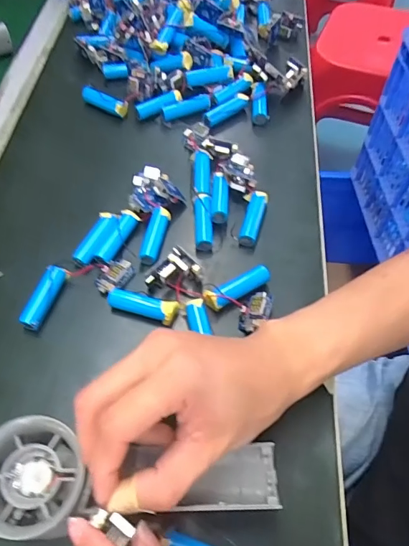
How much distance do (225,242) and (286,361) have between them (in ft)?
0.469

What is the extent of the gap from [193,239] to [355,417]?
244 mm

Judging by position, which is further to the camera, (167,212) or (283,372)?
(167,212)

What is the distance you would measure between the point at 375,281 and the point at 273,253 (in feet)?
0.277

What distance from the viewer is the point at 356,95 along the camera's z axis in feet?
3.225

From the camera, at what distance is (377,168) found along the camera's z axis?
0.845 metres

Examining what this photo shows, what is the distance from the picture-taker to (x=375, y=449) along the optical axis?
0.421 m

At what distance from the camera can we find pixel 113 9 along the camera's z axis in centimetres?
50.8

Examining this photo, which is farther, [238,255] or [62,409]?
[238,255]

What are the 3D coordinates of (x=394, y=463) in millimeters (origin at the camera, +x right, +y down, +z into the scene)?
(176, 178, 393)

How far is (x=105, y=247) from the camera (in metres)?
0.337

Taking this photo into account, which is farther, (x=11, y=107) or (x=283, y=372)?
(x=11, y=107)

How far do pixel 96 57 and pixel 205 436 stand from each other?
0.433 m

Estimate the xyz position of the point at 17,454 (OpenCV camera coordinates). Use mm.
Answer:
(-100, 97, 216)

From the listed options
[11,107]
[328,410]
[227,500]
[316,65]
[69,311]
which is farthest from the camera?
[316,65]

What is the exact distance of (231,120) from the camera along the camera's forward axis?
1.410ft

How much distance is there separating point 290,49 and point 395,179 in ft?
1.296

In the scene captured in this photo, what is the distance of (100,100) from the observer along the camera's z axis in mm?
437

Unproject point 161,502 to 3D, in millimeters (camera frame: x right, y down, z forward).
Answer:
(-21, 110, 196)

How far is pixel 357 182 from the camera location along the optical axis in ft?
3.020

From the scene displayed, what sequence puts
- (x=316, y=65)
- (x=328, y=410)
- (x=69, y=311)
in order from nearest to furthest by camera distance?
(x=328, y=410), (x=69, y=311), (x=316, y=65)

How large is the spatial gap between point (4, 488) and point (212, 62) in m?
0.421

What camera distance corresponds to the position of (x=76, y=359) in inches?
12.16
